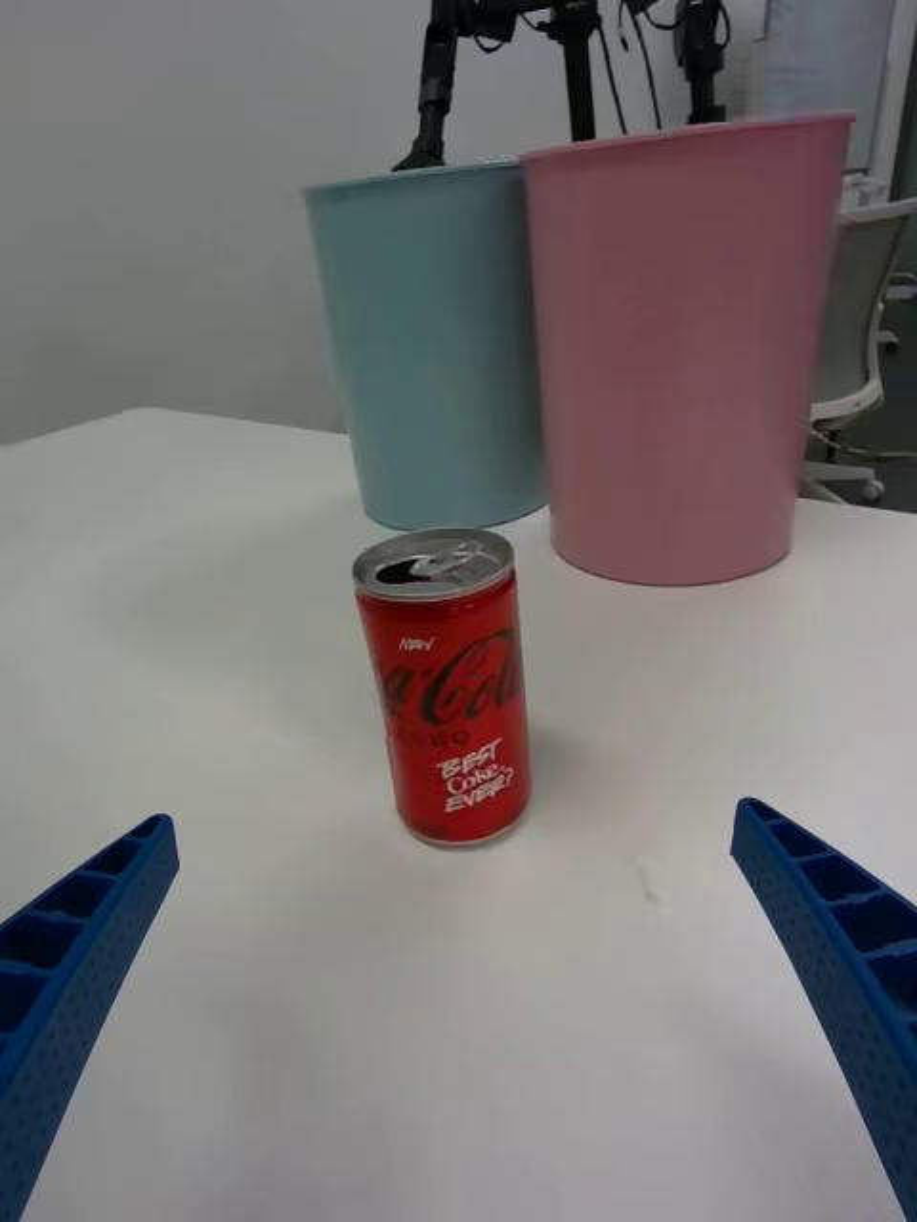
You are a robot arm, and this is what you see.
With the gripper opened to 0.02 m, will the can fit between the fingers?
Nope
In this picture, how far from the camera is the can (m)? Round it. Reply in plain English.
The camera is 0.23 m from the can.
How big is the can along its longest side (m)? Round it. Reply in plain English.
Best guess, 0.11 m.
